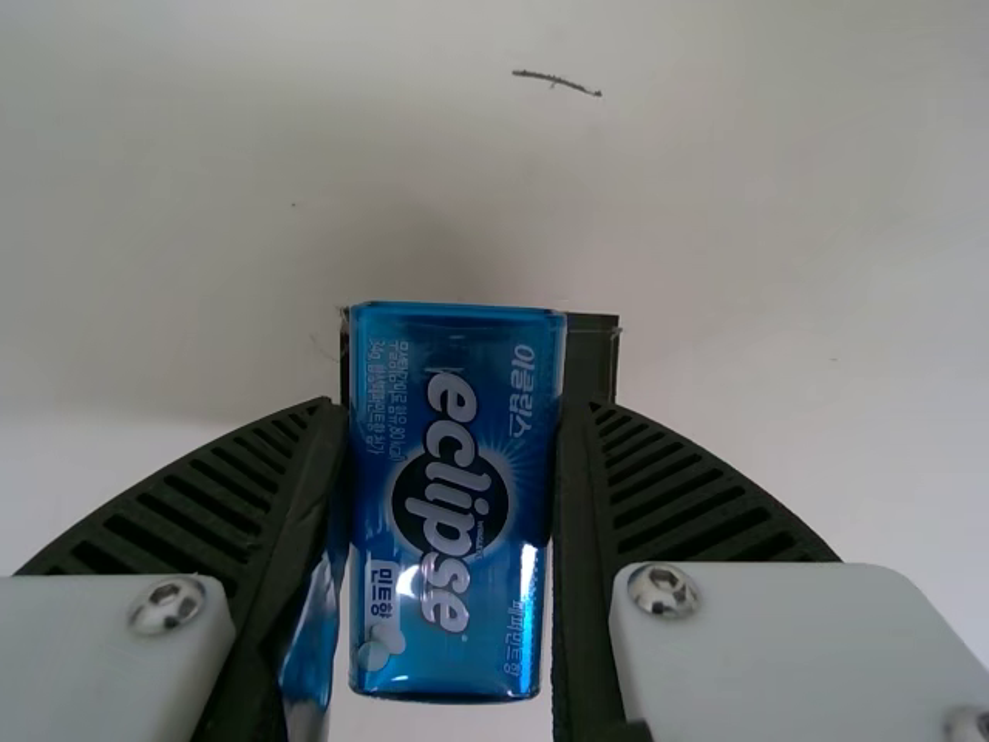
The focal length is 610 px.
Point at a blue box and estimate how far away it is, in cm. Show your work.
Position in the image: (455, 385)
Opposite edges: (451, 700), (458, 307)
Span in the image = √((458 − 451)² + (700 − 307)²) = 393 px
Actual span ≈ 7.3 cm
Depth = focal length × actual span / span in the image = 610 × 7.3 / 393 = 11.3 cm
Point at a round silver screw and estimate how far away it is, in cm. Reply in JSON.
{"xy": [660, 588], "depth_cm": 6.7}
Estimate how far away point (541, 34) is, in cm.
13.7
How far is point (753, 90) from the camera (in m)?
0.149
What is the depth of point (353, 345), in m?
0.110
